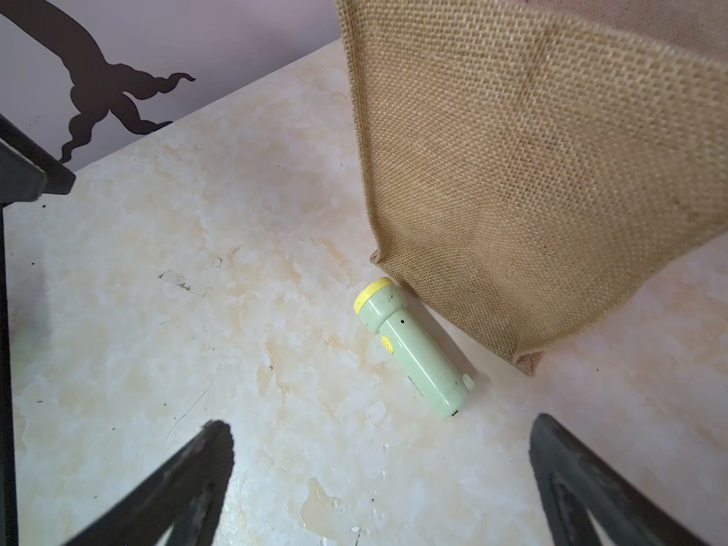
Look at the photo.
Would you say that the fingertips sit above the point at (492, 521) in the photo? yes
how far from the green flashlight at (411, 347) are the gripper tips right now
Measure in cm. around 16.8 cm
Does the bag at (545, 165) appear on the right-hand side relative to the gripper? yes
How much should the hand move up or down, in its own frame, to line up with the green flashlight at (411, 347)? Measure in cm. down by 8.9 cm
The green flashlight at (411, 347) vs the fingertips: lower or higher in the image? higher
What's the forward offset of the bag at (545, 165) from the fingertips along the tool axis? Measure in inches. around 3.2 in
